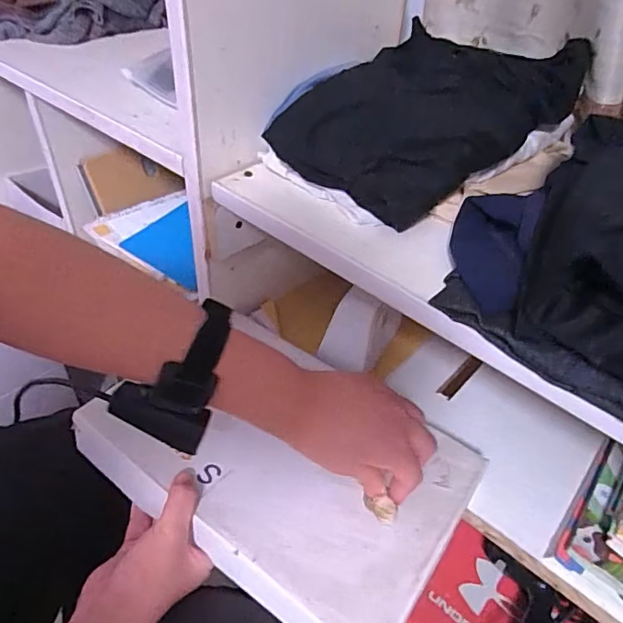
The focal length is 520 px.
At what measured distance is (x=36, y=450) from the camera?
0.461 meters

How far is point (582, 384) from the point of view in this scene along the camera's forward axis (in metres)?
0.295

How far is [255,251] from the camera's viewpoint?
1.891 ft

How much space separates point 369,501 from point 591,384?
0.208 meters

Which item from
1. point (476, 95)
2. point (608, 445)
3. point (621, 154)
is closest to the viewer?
point (621, 154)

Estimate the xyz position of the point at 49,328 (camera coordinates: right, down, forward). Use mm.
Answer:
(-151, 10, 297)

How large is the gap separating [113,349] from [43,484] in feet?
0.709

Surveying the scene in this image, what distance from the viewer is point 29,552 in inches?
16.09

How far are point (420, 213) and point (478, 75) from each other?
0.151 metres

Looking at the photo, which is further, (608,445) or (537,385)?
(608,445)

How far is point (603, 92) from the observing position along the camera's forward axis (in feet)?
1.527

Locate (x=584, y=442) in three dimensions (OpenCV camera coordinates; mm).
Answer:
(279, 134, 525)

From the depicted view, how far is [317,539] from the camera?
0.395 meters

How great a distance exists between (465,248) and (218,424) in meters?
0.263

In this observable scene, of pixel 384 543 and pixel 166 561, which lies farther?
pixel 384 543

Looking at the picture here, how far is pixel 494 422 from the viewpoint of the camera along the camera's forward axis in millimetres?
549

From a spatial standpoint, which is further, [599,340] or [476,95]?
[476,95]

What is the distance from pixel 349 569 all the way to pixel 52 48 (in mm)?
720

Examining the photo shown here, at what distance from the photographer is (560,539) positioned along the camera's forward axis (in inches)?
17.19

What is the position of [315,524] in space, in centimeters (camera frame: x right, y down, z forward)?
(0.3, 16.8, 40.5)

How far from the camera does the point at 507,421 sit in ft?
1.807

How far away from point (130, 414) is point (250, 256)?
0.258m

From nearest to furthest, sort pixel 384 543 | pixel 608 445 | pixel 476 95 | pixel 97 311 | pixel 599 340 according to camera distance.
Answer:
pixel 599 340 → pixel 97 311 → pixel 384 543 → pixel 476 95 → pixel 608 445
